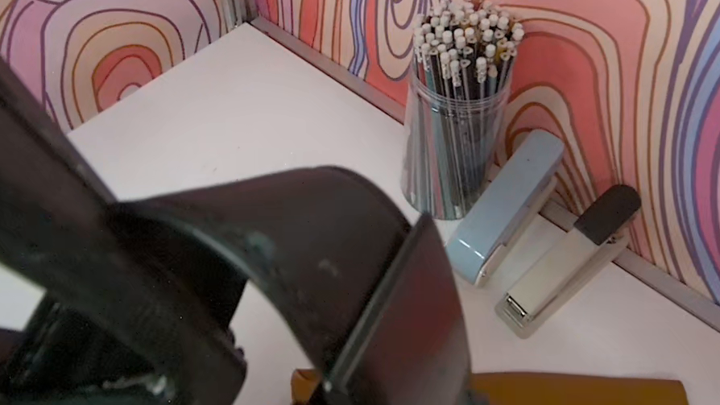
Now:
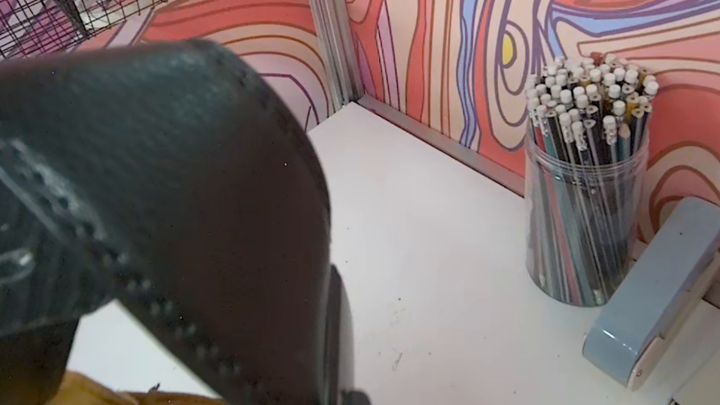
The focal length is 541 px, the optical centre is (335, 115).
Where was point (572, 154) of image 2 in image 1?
[448, 89]
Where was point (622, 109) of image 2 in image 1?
[492, 51]
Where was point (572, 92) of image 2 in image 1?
[452, 34]
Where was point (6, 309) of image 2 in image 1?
moved
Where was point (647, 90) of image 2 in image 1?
[514, 36]
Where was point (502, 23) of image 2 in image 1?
out of view
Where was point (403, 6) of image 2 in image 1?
out of view
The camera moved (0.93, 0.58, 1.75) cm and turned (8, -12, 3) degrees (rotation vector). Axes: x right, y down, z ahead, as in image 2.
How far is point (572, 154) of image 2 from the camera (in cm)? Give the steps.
Same point in image 1: (448, 89)
Lens distortion: small
With the camera's turn undone = (448, 89) rotated by (-8, 12, -3) degrees = (575, 156)
Shift in x = 575 - 572 = 3 px, too small to triangulate
Depth by eye ≈ 38.2 cm
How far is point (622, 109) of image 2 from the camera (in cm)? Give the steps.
Same point in image 1: (492, 51)
Lens distortion: small
With the camera's turn undone = (492, 51) rotated by (-8, 12, -3) degrees = (621, 113)
Shift in y = 113 - 109 = 4 px, too small to triangulate
Depth by eye ≈ 36.1 cm
